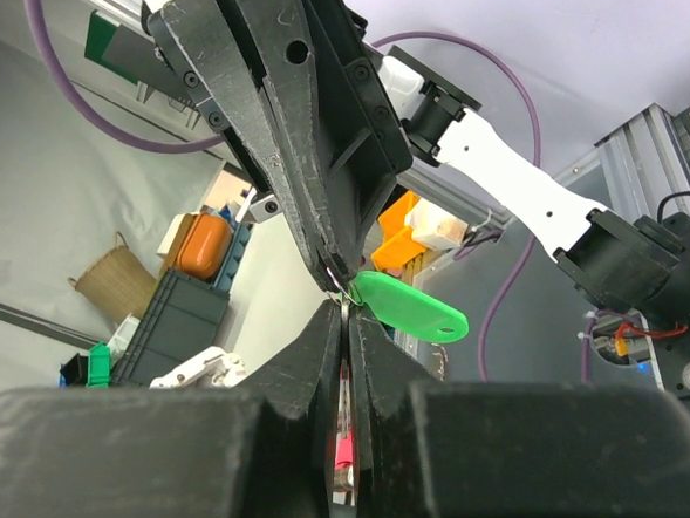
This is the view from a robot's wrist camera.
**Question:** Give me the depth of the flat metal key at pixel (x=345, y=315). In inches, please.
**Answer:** 5.2 in

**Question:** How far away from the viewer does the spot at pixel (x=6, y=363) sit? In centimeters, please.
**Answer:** 202.4 cm

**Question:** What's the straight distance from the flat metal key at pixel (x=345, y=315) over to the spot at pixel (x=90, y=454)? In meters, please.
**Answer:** 0.103 m

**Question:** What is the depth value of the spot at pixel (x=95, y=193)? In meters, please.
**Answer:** 2.594 m

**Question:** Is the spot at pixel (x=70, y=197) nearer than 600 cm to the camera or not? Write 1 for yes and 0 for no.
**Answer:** 1

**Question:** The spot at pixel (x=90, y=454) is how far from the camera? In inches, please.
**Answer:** 1.2 in

